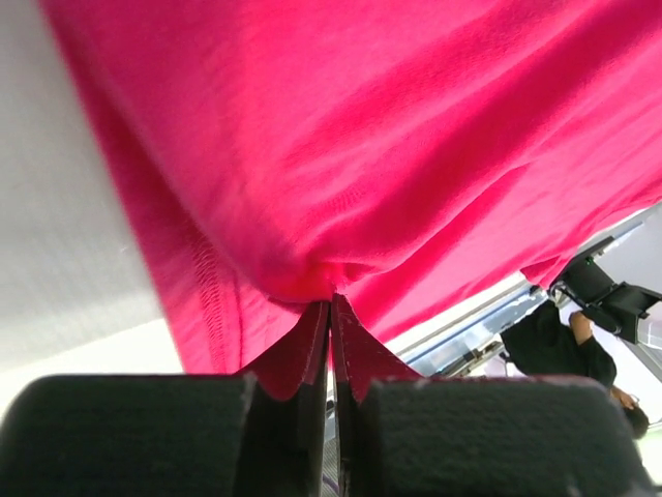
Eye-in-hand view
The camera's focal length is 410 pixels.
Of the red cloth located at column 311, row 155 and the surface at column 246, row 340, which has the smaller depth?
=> The red cloth located at column 311, row 155.
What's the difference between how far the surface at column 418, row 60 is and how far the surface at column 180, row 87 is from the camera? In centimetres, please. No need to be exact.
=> Approx. 3cm.
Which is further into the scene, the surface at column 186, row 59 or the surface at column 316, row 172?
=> The surface at column 316, row 172.
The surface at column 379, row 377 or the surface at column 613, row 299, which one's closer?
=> The surface at column 379, row 377.
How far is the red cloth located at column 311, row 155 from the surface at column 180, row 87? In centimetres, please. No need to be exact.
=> Approx. 4cm.
